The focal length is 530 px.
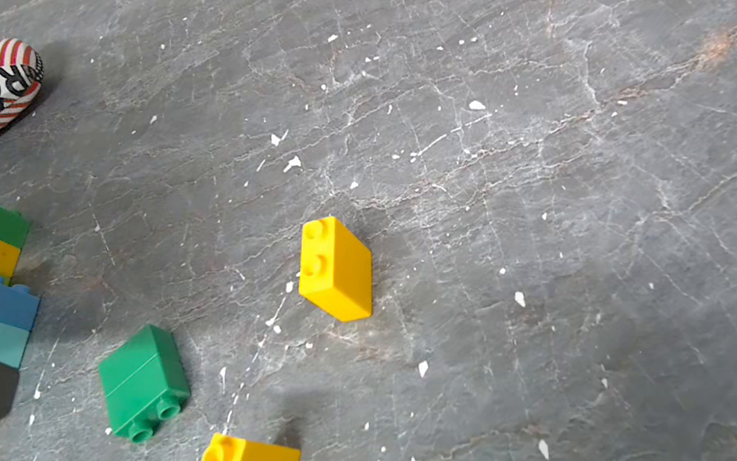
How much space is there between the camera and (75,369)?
0.322 m

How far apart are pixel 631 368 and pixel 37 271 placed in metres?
0.354

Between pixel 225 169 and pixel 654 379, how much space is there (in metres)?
0.262

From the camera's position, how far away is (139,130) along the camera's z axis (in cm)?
39.3

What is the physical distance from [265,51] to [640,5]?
0.244 m

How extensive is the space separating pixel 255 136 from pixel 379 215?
110 mm

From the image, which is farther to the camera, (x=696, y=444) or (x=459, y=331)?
(x=459, y=331)

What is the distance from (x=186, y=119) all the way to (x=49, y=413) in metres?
0.176

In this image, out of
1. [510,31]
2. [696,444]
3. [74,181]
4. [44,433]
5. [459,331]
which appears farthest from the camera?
[74,181]

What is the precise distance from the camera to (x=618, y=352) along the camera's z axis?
7.72 inches

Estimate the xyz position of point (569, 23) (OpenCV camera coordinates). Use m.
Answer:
(0.113, -0.108, 0.272)

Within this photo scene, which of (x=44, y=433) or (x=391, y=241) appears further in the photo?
(x=44, y=433)

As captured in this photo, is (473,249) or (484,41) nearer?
(473,249)

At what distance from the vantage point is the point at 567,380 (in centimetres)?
20.1

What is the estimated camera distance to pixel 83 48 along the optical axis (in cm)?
47.6

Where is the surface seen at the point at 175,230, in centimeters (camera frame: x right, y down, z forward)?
(-10.8, -0.2, 33.6)

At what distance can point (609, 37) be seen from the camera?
0.257 meters

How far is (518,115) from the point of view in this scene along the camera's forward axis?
26.3 cm

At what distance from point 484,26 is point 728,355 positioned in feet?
0.685

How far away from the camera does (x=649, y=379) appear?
18.7cm

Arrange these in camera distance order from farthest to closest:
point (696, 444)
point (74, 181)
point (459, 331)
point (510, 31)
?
point (74, 181) → point (510, 31) → point (459, 331) → point (696, 444)

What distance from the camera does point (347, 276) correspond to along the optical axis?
0.238 m

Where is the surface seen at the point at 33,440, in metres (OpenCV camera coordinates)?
(-0.167, 0.099, 0.314)
